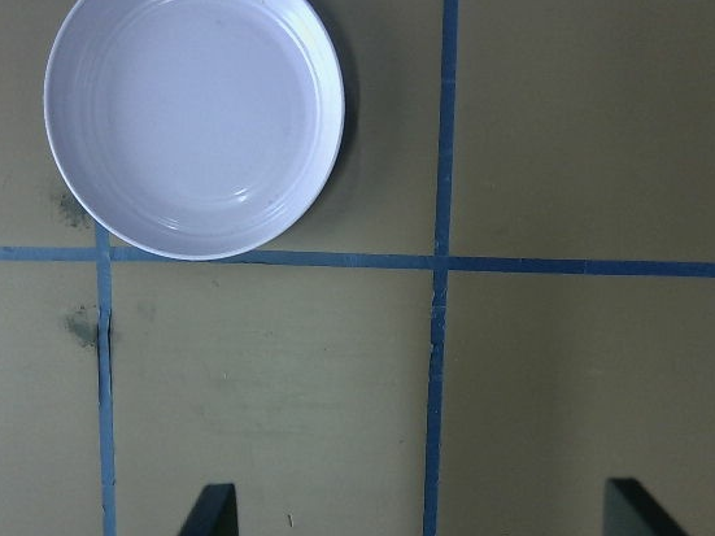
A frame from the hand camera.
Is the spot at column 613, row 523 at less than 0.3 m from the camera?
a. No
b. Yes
b
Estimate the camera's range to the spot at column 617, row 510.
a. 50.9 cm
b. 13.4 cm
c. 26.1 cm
b
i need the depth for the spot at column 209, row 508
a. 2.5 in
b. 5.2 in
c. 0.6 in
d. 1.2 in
b
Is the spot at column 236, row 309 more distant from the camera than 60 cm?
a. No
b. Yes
a
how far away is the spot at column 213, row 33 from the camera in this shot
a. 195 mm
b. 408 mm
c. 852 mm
b
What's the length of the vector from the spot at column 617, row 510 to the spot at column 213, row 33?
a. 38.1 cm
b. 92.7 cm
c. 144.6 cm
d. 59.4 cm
a
